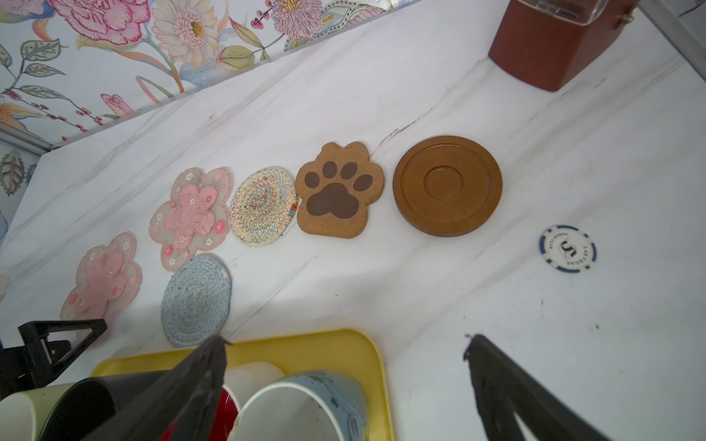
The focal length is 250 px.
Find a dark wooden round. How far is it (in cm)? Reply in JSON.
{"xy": [447, 181], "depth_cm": 26.7}
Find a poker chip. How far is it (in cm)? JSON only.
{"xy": [567, 247], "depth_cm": 22.0}
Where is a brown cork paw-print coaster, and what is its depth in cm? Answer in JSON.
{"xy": [339, 182], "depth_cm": 30.9}
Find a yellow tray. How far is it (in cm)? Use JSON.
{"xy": [342, 350], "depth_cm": 24.3}
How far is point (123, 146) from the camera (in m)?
0.50
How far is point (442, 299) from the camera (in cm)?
23.7
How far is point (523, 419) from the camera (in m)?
0.07
